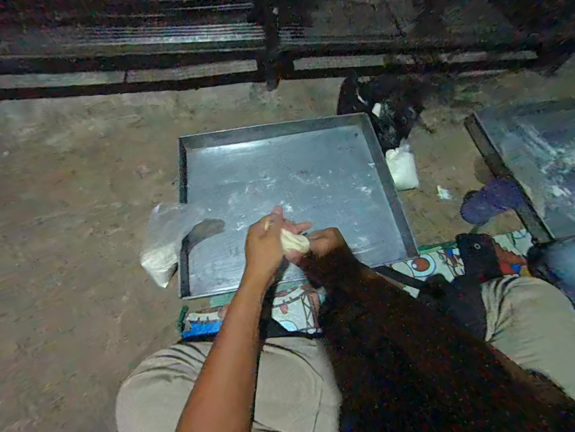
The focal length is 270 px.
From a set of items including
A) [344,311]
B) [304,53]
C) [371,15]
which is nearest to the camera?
[344,311]

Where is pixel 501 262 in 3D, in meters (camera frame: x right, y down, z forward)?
(0.506, 0.111, 0.629)

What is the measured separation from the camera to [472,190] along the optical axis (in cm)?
70.3

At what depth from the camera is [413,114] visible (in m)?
0.743

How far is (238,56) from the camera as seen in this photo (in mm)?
868

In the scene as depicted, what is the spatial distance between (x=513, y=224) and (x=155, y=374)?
83.3cm

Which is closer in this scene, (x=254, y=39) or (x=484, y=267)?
(x=484, y=267)

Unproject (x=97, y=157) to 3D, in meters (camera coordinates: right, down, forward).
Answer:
(-0.529, -0.163, 0.740)

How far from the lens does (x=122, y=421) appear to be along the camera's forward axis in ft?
1.240

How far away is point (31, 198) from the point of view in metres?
0.681

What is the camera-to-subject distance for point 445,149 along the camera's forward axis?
2.496 ft

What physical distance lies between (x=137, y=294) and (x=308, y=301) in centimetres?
38.8

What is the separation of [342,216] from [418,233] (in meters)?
0.185

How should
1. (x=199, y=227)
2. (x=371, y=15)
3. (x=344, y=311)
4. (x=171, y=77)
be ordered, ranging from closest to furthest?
(x=344, y=311) → (x=199, y=227) → (x=371, y=15) → (x=171, y=77)

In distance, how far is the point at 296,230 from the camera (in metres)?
0.454

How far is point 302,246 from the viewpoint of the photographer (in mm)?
426

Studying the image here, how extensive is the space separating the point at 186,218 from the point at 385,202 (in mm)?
493

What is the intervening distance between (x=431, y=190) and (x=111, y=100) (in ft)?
3.223

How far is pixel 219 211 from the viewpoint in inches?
26.19

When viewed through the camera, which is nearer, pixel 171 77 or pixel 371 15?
pixel 371 15

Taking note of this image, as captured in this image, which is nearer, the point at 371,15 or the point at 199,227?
the point at 199,227

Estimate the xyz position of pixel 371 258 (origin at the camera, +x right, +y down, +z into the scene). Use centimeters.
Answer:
(19.9, 10.1, 62.8)

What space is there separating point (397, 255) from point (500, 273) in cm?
23.7
